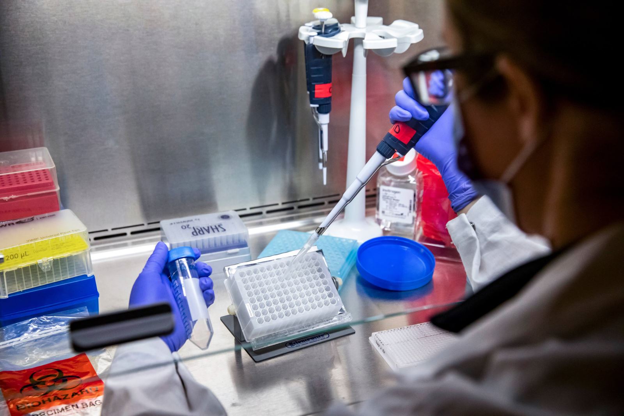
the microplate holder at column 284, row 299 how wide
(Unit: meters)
around 0.125 meters

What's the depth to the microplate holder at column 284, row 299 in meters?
around 0.951 meters

